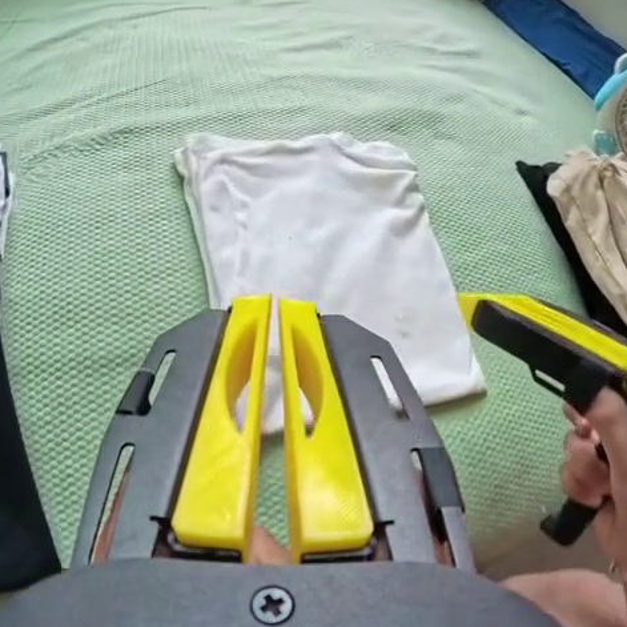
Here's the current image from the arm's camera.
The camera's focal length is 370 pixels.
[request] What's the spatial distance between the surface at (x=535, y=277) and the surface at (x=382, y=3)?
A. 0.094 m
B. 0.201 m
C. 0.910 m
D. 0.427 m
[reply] C. 0.910 m
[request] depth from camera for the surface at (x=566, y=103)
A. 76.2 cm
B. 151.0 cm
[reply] A. 76.2 cm
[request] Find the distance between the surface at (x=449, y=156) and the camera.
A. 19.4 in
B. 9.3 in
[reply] A. 19.4 in
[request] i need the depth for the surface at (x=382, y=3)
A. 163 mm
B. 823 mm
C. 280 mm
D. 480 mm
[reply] B. 823 mm
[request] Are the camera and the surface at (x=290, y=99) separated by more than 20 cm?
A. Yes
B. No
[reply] A. Yes
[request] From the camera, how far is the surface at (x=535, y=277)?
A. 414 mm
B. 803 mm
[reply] A. 414 mm
